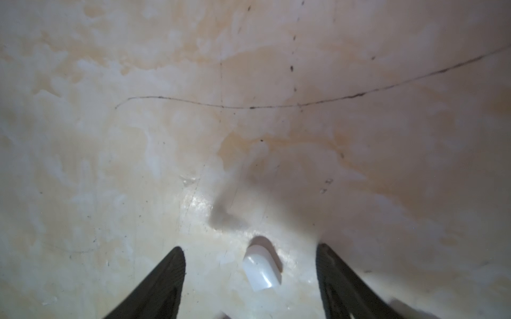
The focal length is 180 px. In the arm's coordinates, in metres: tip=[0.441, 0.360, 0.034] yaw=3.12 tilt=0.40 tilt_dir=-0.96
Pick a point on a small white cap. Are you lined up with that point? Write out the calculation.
Small white cap: at (260, 268)
Spot straight below the gripper: (254, 243)
Error right in the image ≈ 0.004 m
Error up in the image ≈ -0.012 m
Image right, in the arm's axes = (cos(yaw), sin(yaw)) = (cos(3.12), sin(3.12)) = (-1.000, 0.022)
Image up, in the arm's axes = (-sin(yaw), cos(yaw)) = (-0.022, -1.000)
Move = error right × image right + error up × image up = 0.004 × (-1.000, 0.022) + (-0.012) × (-0.022, -1.000) = (-0.004, 0.012) m
Target = tip + move = (0.441, 0.360) + (-0.004, 0.012) = (0.437, 0.372) m
Distance to move = √((-0.004)² + 0.012²) = 0.013 m
Lined up (within 0.02 m)? 0.013 < 0.02, so yes
